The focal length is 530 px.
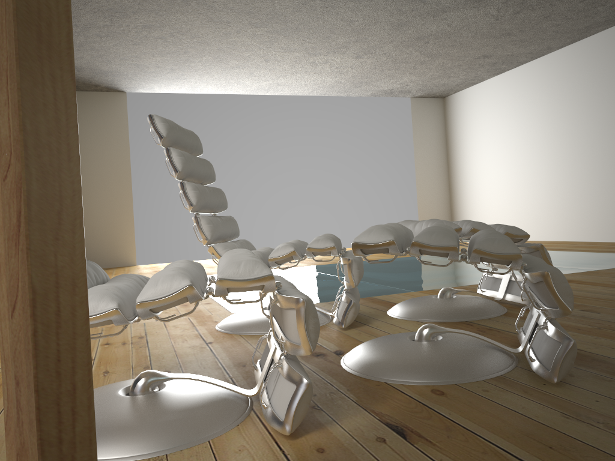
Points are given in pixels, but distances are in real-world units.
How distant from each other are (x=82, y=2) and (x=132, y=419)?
4.33 metres

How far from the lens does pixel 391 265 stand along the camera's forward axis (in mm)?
5001

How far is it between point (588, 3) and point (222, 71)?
4181 mm

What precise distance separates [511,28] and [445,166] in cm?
354

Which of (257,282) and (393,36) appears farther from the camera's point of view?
(393,36)

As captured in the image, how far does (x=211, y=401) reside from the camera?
4.20ft

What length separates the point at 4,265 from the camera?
1.93 ft

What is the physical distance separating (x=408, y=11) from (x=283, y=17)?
4.02 feet

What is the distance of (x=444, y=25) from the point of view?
18.5 feet

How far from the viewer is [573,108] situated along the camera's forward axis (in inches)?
260

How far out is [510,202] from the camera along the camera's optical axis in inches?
307

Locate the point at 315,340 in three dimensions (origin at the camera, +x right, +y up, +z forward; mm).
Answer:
(18, -273, 1151)

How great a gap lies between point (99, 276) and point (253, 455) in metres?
0.66

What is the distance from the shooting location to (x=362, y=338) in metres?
2.05

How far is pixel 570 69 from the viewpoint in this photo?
6620mm

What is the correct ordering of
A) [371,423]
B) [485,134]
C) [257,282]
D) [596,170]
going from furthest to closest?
[485,134] > [596,170] > [371,423] > [257,282]

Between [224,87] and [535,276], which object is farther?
[224,87]

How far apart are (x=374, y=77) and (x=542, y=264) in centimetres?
640

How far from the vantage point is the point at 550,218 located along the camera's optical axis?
7.07 metres

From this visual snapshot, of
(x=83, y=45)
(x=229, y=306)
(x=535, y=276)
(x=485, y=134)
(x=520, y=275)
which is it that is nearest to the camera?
(x=535, y=276)

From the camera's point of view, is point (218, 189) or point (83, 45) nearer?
point (218, 189)

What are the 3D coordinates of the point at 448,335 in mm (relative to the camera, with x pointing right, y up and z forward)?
(456, -393, 1723)

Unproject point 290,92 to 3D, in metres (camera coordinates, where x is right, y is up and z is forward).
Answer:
(-0.25, 1.86, 8.14)
